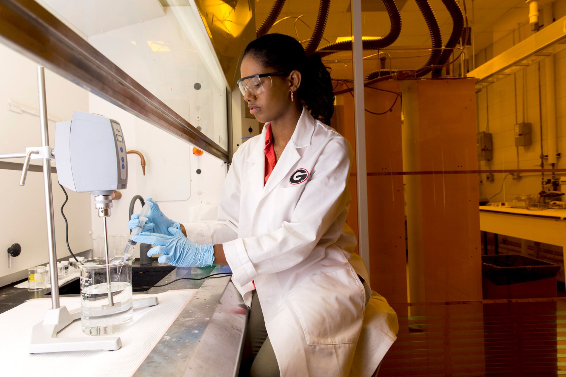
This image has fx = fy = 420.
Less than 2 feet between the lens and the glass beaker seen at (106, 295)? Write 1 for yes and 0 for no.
0
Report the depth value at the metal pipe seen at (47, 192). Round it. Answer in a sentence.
The camera depth at the metal pipe seen at (47, 192) is 3 feet.
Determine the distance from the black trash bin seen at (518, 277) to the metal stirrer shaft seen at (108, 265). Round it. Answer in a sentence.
A string stretched from the black trash bin seen at (518, 277) to the metal stirrer shaft seen at (108, 265) would measure 7 feet.
